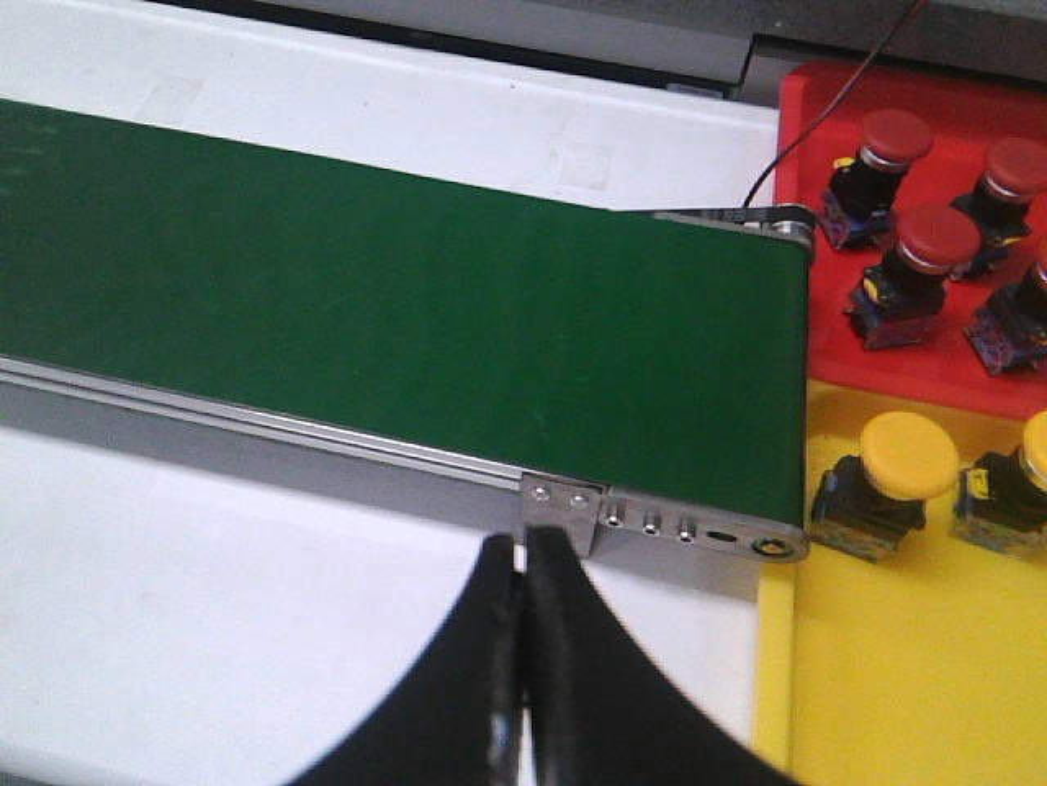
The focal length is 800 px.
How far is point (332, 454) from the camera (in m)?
0.339
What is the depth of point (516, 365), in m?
0.345
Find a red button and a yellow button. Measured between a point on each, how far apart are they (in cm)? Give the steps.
Red button: at (895, 135), depth ≈ 42.2 cm
Yellow button: at (910, 457), depth ≈ 31.5 cm
Offset in the image plane ≈ 16.2 cm
Depth offset = 42.2 − 31.5 = 10.7 cm
Distance = √(offset in the image plane² + depth offset²) = √(16.2² + 10.7²) = 19.4 cm
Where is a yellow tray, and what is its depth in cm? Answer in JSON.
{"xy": [903, 664], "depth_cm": 34.7}
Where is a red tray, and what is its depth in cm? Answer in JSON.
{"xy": [969, 115], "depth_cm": 51.9}
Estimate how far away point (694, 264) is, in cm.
37.9
